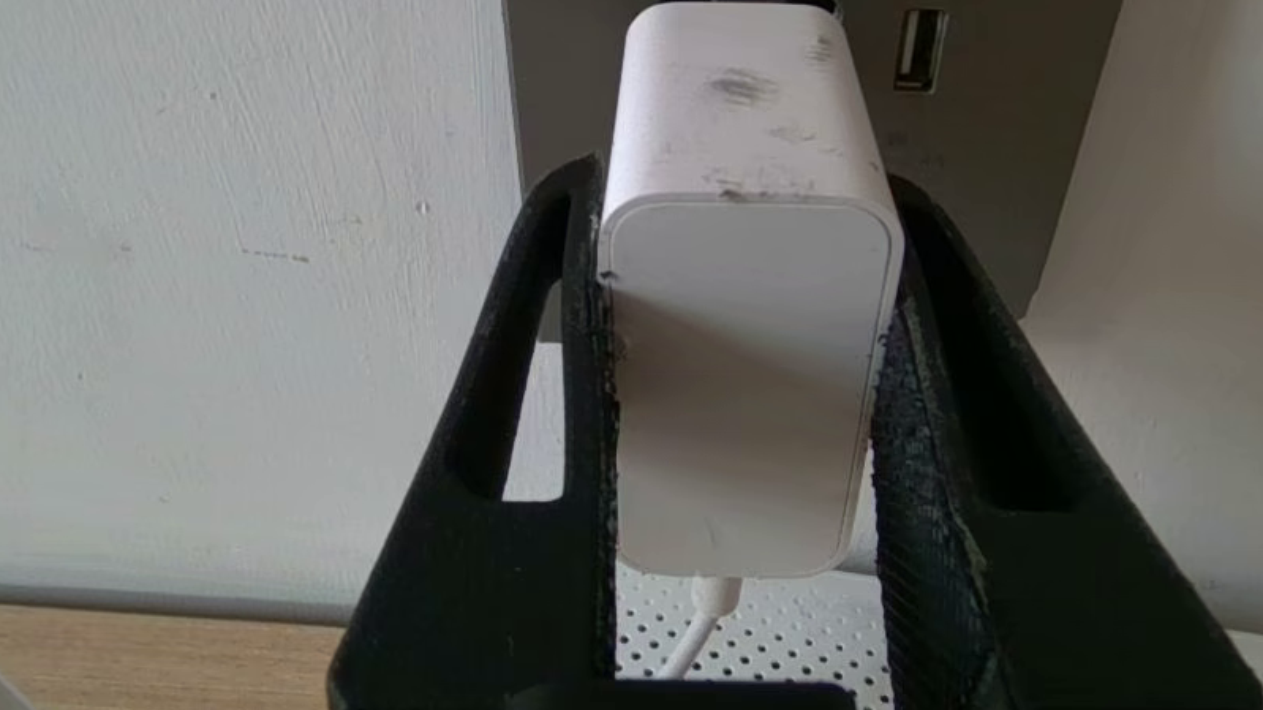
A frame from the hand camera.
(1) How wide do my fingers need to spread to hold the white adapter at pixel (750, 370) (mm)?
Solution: 30 millimeters
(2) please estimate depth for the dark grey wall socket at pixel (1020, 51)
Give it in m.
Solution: 0.140 meters
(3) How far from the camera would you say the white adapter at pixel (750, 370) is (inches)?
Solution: 4.4 inches
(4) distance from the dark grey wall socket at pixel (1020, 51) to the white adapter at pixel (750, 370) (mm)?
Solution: 64 millimeters
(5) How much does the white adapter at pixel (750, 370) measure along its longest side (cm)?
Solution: 7.2 centimeters
